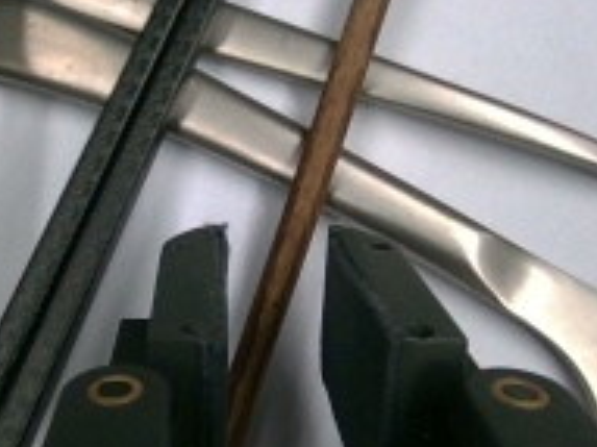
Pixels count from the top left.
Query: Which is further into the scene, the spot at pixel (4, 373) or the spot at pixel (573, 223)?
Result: spot at pixel (573, 223)
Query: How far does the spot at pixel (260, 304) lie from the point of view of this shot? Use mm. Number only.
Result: 101
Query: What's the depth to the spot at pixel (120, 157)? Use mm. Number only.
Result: 116
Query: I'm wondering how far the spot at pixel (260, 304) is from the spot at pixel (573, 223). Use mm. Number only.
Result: 65
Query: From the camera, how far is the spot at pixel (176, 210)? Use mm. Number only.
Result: 127
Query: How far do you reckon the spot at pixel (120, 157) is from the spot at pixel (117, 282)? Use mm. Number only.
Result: 24
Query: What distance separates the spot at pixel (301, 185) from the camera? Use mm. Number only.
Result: 122
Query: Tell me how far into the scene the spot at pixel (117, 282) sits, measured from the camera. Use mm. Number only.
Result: 123
